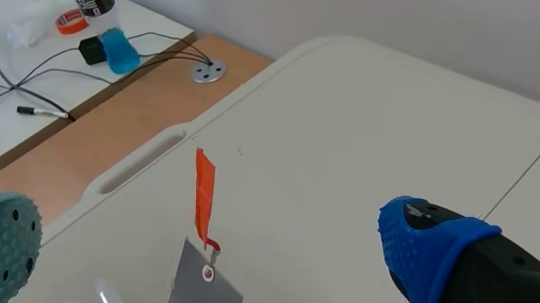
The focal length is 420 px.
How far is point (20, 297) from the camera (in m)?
0.334
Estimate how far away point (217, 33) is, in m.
0.931
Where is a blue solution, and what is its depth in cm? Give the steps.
Position in the image: (120, 54)
Opposite edges: (108, 30), (129, 72)
Apparent size = sqrt((129 - 108)^2 + (72 - 30)^2) = 47 px
Physical size: about 9.2 cm
Depth = focal length * physical size / apparent size = 420 * 9.2 / 47 = 82.2 cm
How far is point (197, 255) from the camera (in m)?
0.181
